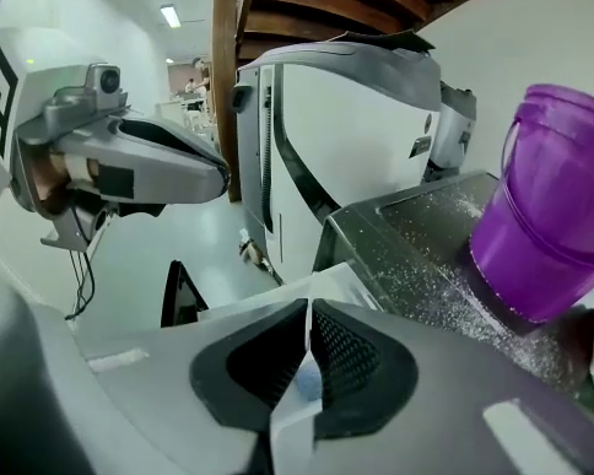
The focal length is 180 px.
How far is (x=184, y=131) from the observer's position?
0.386 feet

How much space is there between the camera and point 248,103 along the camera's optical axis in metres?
0.491

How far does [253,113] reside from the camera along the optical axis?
48.8cm

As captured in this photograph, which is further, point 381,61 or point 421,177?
point 421,177

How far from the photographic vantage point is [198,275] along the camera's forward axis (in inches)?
42.71

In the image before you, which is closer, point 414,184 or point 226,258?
point 414,184

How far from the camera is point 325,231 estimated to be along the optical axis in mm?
192

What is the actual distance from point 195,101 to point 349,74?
5.055 meters

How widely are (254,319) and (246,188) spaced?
749 millimetres

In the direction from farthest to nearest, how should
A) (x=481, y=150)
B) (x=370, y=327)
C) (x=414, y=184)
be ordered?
(x=481, y=150)
(x=414, y=184)
(x=370, y=327)

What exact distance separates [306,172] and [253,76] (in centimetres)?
34.2

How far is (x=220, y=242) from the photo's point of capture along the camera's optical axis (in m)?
1.275

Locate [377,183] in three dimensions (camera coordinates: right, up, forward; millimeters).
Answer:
(180, 118, 377)

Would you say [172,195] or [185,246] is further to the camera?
[185,246]

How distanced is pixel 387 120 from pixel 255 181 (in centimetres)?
48.3

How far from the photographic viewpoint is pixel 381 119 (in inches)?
11.29

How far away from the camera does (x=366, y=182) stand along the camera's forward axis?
1.234 feet

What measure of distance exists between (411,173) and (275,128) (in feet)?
1.307

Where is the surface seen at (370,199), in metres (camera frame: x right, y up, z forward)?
(0.084, 0.043, 0.199)

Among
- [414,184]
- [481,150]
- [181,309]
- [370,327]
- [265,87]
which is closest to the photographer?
[370,327]

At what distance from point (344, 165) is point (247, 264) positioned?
3.102ft

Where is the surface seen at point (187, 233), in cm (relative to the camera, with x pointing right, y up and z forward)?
(-83.5, 0.9, 132.1)

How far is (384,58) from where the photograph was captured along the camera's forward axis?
22.5cm
